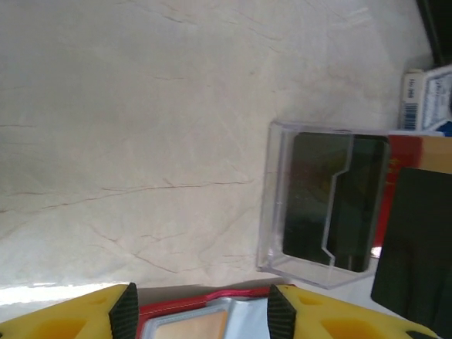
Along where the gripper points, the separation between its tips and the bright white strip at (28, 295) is 2.6 cm.
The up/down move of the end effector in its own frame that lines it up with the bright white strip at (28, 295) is 2.4 cm down.
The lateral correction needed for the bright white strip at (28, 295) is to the left.
